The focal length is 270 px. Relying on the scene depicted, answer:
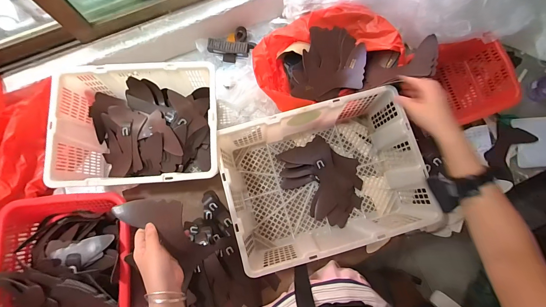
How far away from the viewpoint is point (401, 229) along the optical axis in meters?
0.626

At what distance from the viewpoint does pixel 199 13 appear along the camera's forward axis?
774 millimetres

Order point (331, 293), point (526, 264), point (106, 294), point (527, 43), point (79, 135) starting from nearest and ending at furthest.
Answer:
point (526, 264) → point (331, 293) → point (106, 294) → point (79, 135) → point (527, 43)

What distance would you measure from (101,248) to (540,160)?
130.9cm

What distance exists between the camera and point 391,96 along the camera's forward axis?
0.689 metres

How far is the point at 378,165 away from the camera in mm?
810

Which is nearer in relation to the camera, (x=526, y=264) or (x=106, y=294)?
(x=526, y=264)

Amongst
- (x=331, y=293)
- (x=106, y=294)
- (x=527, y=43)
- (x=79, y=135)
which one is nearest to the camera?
(x=331, y=293)

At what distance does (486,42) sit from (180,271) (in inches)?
39.48

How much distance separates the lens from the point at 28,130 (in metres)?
0.708

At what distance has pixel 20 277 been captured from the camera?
23.72 inches

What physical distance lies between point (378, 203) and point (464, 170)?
356 mm

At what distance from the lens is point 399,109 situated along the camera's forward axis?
0.669 meters

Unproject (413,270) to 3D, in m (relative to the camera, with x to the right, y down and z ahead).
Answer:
(0.767, 0.634, 1.461)

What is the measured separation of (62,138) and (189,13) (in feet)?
1.544

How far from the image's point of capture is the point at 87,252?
65.4cm

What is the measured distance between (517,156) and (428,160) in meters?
0.273

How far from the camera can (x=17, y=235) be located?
0.674 m

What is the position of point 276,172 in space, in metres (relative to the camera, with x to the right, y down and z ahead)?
(0.010, 0.056, 0.798)

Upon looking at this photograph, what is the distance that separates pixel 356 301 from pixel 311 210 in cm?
32.4

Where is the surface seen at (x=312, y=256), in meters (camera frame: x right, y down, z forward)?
(0.089, 0.232, 0.609)

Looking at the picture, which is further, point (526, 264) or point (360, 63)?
point (360, 63)

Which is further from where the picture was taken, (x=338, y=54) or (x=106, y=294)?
(x=338, y=54)
